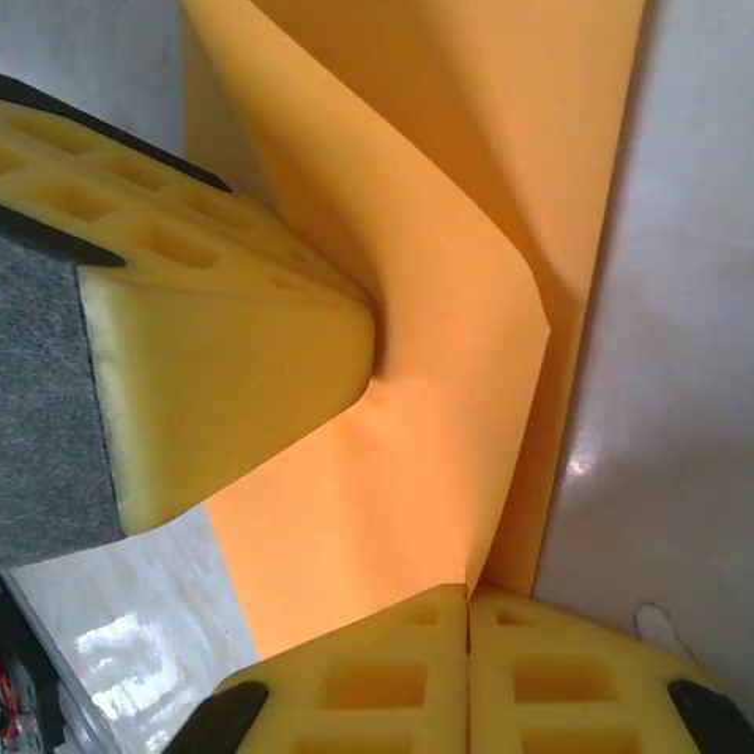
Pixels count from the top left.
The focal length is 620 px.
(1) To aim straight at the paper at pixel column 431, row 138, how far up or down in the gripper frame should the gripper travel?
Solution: Up: 6.6 cm.
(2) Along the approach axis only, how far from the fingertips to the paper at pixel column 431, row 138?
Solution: 1.7 cm.
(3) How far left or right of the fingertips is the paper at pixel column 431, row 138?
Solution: Left: 0.5 cm.
